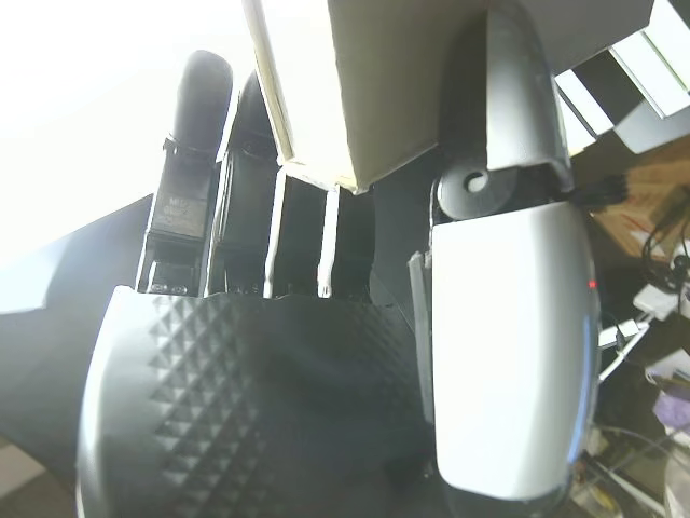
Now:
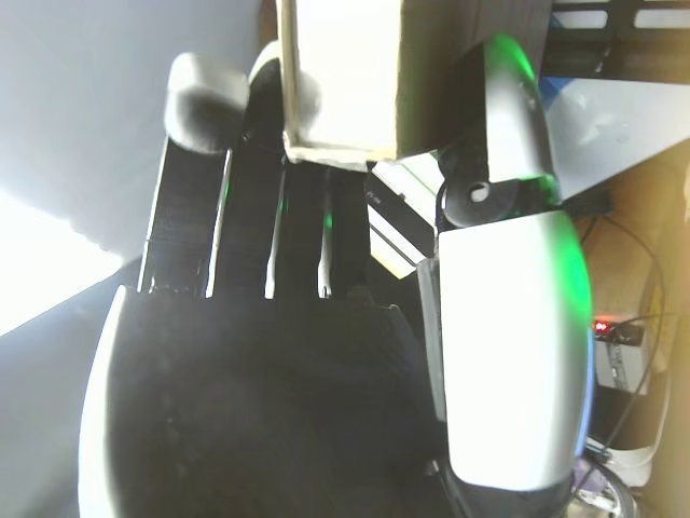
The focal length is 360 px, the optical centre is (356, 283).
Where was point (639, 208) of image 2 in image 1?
out of view
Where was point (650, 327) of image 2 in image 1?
out of view
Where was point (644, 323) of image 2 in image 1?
out of view
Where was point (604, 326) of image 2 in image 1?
out of view
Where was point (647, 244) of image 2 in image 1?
out of view
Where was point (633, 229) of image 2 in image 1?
out of view
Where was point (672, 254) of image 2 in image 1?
out of view
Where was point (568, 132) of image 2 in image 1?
out of view
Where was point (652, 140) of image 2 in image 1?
out of view
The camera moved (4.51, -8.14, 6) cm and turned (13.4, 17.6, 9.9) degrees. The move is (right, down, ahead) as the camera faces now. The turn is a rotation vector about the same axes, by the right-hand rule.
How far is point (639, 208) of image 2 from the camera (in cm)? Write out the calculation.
Match in image 1: out of view, so can't triangulate
Depth by eye ≈ 87.6 cm
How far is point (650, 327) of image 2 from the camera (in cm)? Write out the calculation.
Match in image 1: out of view, so can't triangulate
Depth by eye ≈ 71.1 cm
